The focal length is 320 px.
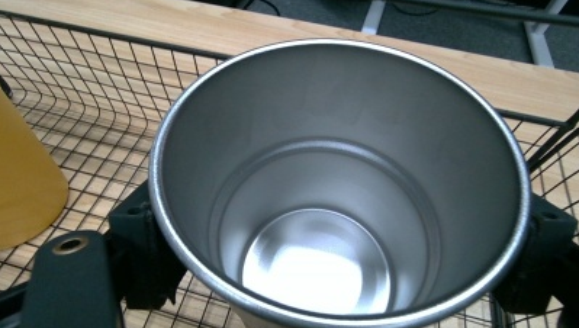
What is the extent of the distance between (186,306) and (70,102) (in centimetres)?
18.9

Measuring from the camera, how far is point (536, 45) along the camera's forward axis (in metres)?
1.289

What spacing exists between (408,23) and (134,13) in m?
1.383

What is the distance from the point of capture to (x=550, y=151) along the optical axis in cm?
15.5

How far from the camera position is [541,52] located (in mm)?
1263

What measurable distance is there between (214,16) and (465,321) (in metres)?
0.328

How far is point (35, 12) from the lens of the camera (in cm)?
31.9

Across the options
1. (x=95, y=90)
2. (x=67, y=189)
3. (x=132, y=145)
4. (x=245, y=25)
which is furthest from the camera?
(x=245, y=25)

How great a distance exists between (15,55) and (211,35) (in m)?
0.170

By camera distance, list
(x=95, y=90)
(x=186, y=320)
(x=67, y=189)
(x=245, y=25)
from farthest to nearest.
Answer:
(x=245, y=25) > (x=95, y=90) > (x=67, y=189) > (x=186, y=320)

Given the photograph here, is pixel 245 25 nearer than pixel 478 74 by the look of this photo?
No

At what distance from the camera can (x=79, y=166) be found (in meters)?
0.213

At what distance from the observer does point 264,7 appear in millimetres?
1487

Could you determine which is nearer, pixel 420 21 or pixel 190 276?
pixel 190 276

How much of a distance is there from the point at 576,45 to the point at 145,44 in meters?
1.818

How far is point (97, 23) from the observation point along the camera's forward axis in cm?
31.0

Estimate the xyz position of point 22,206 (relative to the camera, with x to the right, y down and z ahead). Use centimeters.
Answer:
(-13.8, 2.2, 16.4)

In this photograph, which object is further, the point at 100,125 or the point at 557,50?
the point at 557,50

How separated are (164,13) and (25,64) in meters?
0.130

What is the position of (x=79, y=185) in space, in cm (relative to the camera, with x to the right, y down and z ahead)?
(-13.5, 1.4, 20.4)

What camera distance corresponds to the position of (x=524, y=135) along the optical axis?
23.6 cm

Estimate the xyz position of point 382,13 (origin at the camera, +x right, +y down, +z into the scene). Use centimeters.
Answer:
(43.5, -70.4, 145.9)

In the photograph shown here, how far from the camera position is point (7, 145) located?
146mm
